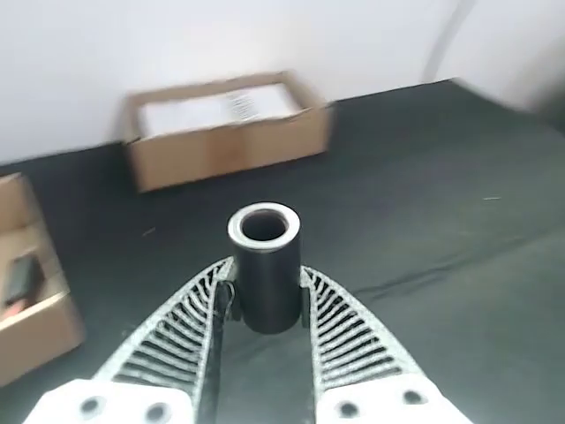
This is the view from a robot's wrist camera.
To fit around the sleeve, the fingers should spread 0.7 inches.
The camera sees the sleeve at a depth of 4.1 inches.
